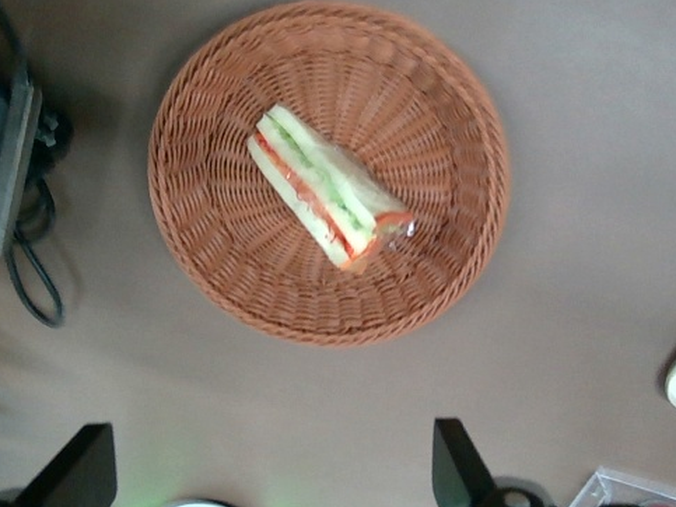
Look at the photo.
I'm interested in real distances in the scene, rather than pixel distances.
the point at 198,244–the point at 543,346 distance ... 14.0 inches
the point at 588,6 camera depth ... 16.3 inches
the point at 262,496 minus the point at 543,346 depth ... 4.7 inches
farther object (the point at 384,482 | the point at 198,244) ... the point at 384,482
